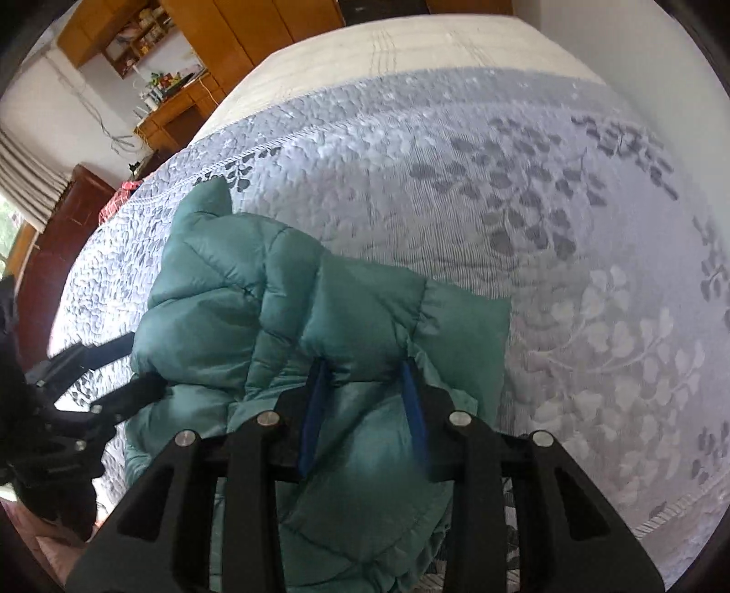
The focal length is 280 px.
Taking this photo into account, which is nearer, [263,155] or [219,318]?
[219,318]

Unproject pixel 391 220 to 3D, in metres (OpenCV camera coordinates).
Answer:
(0.023, -0.070, 0.242)

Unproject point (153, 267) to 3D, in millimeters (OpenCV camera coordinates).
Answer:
(-345, -52, 360)

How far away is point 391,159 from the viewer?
0.27 m

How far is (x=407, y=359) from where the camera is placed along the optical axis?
0.394ft

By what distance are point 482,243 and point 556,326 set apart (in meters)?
0.09

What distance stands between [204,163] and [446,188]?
1.460ft

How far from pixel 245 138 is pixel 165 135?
2.67 meters

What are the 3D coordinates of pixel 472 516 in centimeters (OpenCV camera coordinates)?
(2.3, 4.6, 4.3)

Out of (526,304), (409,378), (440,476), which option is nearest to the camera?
(440,476)

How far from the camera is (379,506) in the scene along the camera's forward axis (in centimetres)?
9.4

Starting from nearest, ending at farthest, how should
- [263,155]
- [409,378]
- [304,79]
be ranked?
[409,378] < [263,155] < [304,79]

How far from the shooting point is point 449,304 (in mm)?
131

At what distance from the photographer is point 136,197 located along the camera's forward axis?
42.7 cm

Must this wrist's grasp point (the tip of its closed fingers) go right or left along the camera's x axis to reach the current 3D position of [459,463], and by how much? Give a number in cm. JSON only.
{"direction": "right", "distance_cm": 2.4}

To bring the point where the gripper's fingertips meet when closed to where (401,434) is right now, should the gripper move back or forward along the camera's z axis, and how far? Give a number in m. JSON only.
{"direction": "back", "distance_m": 0.023}

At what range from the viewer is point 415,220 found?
234mm

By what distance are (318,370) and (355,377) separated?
0.02 meters

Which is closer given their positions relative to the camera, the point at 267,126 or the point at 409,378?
the point at 409,378

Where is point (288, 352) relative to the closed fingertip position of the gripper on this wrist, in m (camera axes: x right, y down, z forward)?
(-0.038, -0.011, 0.001)

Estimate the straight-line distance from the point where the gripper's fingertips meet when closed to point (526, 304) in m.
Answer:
0.13

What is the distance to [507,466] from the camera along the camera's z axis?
0.209 ft

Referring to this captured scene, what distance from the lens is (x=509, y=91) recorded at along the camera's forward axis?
0.917ft

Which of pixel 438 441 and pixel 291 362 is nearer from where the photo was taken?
pixel 438 441

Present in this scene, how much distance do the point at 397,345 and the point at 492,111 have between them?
0.33 m

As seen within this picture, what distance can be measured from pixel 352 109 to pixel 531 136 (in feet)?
0.81

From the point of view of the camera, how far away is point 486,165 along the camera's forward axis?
0.773 ft
